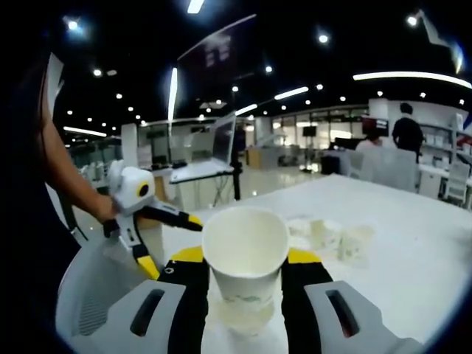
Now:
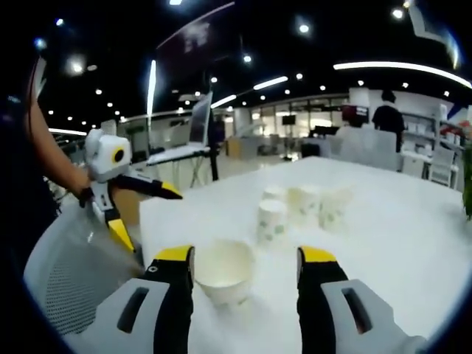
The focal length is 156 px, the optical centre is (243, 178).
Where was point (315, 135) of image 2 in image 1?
[335, 147]
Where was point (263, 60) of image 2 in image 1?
[284, 70]
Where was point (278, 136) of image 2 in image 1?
[298, 146]
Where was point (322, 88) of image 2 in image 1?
[342, 98]
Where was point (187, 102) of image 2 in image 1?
[208, 110]
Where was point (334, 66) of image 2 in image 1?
[353, 77]
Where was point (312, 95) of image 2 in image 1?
[332, 106]
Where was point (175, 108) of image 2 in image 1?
[196, 115]
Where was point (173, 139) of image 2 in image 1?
[194, 145]
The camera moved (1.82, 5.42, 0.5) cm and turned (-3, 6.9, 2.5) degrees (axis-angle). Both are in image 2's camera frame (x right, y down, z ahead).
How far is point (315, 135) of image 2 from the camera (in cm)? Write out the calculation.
In image 1: (335, 147)
Lens distortion: too large to triangulate
Estimated depth: about 447.5 cm
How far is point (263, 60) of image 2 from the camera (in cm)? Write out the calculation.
In image 1: (284, 70)
Lens distortion: too large to triangulate
Estimated depth: about 297.3 cm
